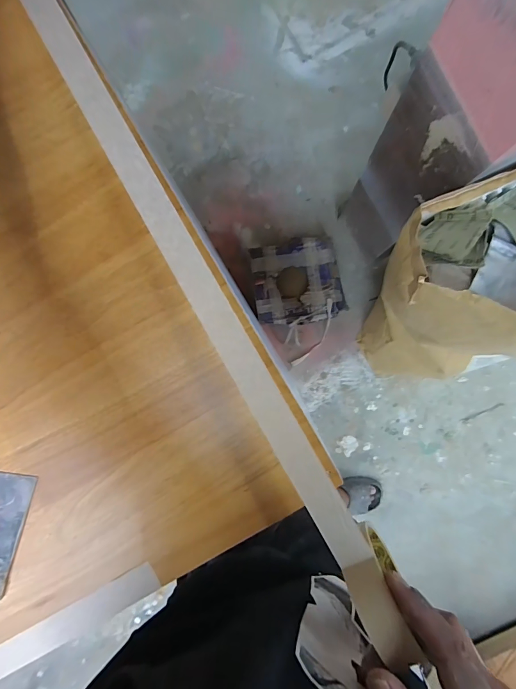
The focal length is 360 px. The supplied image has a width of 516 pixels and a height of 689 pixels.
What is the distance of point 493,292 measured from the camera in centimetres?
68.0

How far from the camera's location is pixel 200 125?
1283 millimetres

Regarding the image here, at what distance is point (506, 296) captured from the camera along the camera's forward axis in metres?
0.688

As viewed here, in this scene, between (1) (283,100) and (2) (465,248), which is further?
(1) (283,100)

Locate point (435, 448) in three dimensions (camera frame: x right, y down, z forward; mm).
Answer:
(611, 358, 1242)

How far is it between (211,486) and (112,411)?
0.098 m

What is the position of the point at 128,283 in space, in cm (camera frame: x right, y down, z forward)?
(-10.2, -4.8, 28.5)

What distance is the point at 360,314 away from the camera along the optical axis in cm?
126.1

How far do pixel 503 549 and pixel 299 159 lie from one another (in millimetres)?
1510

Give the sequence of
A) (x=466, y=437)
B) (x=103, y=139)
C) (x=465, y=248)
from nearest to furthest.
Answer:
(x=103, y=139)
(x=465, y=248)
(x=466, y=437)

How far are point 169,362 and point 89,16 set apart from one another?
1710 millimetres

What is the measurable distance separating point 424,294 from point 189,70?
3.928 feet

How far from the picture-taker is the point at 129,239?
0.932 ft

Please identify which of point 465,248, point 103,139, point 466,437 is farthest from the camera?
point 466,437

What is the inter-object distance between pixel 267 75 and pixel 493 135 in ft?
3.441

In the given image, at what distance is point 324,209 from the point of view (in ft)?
4.066

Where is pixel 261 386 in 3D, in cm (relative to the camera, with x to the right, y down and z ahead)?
(0.2, 2.9, 25.1)

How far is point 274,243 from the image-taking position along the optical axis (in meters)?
1.250

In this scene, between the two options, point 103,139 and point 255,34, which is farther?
point 255,34

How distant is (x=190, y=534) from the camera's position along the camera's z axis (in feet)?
0.929

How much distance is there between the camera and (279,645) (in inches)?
9.35

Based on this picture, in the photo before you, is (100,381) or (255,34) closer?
(100,381)

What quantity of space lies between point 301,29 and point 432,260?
1.085m
